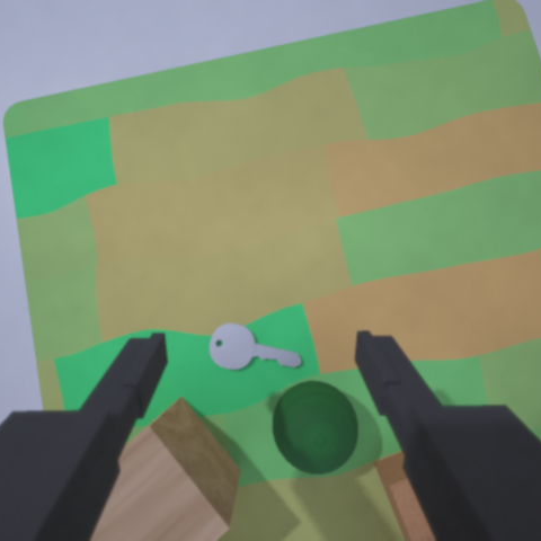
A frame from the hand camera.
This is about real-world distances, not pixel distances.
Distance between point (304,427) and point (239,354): 2in
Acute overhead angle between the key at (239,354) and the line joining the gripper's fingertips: 13 deg
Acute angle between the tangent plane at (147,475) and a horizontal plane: 0 deg
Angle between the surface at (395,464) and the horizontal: 90 deg
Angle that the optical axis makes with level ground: 83 deg
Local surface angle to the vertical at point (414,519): 90 deg
